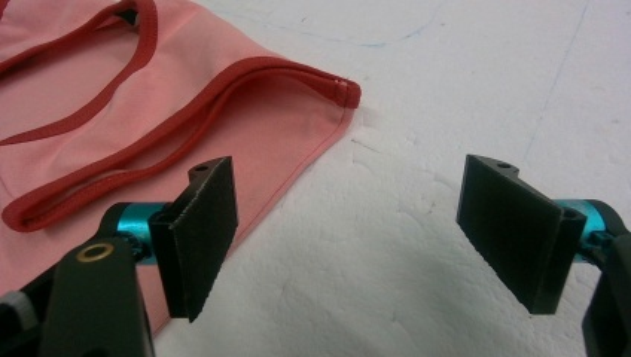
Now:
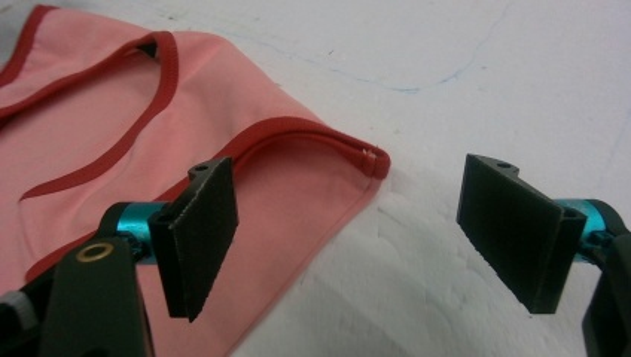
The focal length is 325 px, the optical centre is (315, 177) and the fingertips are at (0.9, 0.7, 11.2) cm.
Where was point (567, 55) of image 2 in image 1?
[514, 12]
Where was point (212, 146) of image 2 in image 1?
[191, 92]
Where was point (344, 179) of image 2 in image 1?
[319, 115]
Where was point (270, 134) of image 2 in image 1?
[248, 70]
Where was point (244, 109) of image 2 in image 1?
[223, 53]
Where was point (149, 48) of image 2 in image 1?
[129, 15]
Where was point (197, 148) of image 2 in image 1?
[176, 97]
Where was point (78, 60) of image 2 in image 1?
[52, 32]
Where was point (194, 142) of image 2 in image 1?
[173, 93]
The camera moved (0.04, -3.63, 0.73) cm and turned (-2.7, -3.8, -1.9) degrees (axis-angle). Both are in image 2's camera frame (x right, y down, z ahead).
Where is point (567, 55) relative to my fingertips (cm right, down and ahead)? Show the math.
In image 1: (514, 12)
Lens distortion: small
Without the rotation = (514, 12) rotated by (2.7, 3.8, 1.9) degrees = (557, -8)
Disparity in y = -8 - 55 = -63 px
Pixels from centre = -8 - 177 = -185 px
Depth = (focal length * move down - pixels from centre * move ahead) / disparity = (325 * (-3.63) - (-185) * 0.73) / (-63) = (-1179.75 - (-135.05)) / (-63) = -1044.7 / (-63) = 16.6 cm
Right of the camera: about 13.1 cm
Down from the camera: about -6.3 cm
Offset = (right, down, depth) - fingertips = (13.1, -6.3, 16.6) - (0.9, 0.7, 11.2) = (12.2, -7.0, 5.4) cm
If I closed now, would that point be between the fingertips? no
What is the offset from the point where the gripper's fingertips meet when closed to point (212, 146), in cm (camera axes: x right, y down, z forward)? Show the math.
In image 1: (191, 92)
Lens distortion: small
Without the rotation = (191, 92) rotated by (2.7, 3.8, 1.9) degrees = (217, 74)
Disparity in y = 74 - 146 = -72 px
Pixels from centre = 74 - 177 = -103 px
Depth = (focal length * move down - pixels from centre * move ahead) / disparity = (325 * (-3.63) - (-103) * 0.73) / (-72) = (-1179.75 - (-75.19)) / (-72) = -1104.56 / (-72) = 15.3 cm
Right of the camera = (x - centre x) * depth / focal length = (212 - 315) * 15.3 / 325 = -4.8 cm
Down from the camera = (y - centre y) * depth / focal length = (146 - 177) * 15.3 / 325 = -1.5 cm
Offset = (right, down, depth) - fingertips = (-4.8, -1.5, 15.3) - (0.9, 0.7, 11.2) = (-5.7, -2.2, 4.1) cm
If I closed now, would that point be between the fingertips? no
